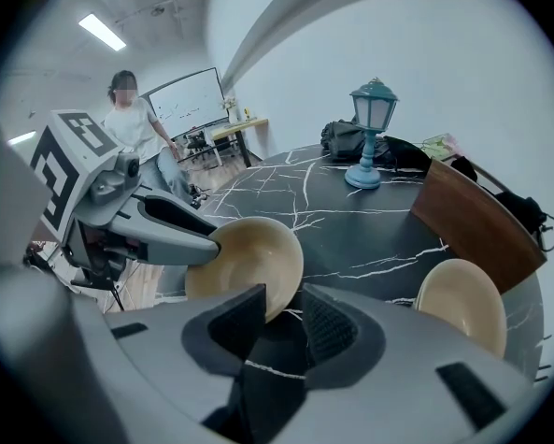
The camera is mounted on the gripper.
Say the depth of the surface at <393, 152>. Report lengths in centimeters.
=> It's about 25.4 cm away.
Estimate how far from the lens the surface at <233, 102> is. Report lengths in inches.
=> About 51.8 in from the camera.
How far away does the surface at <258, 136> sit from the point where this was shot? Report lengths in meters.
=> 1.711 m from the camera.
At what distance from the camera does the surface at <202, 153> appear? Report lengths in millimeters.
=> The depth is 2683 mm.
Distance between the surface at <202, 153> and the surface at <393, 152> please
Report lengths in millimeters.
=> They're about 3349 mm apart.
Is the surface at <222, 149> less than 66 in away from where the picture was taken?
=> No.
